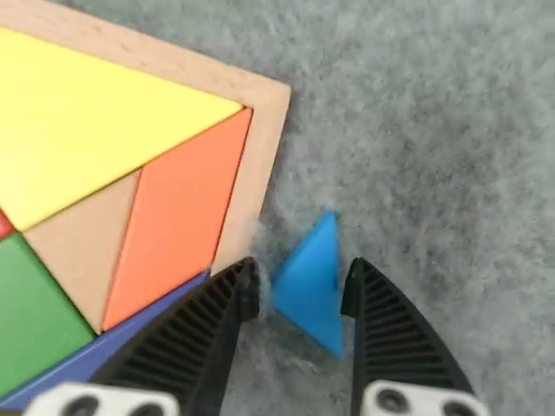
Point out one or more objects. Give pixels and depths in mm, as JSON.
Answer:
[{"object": "small blue triangle", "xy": [308, 277], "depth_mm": 125}]

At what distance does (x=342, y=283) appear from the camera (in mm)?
139

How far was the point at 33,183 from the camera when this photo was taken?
10.6 cm

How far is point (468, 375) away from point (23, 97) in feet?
0.584

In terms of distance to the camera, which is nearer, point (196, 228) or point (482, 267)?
point (196, 228)

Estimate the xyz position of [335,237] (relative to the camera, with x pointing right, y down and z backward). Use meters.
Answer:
(0.016, 0.010, -0.127)

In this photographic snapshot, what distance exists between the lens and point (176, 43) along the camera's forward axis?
0.393 feet

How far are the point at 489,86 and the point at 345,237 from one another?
79 mm

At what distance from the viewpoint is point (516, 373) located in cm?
16.0

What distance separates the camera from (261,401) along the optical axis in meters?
0.135

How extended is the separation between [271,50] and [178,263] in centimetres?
7.4

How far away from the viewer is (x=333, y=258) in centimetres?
12.6

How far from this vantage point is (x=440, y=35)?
140 mm

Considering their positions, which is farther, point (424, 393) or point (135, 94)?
point (135, 94)

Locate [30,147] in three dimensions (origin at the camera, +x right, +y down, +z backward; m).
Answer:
(-0.068, -0.016, -0.105)

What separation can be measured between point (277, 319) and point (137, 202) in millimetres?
60

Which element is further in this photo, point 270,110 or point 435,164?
point 435,164

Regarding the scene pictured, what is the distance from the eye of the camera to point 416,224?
144mm
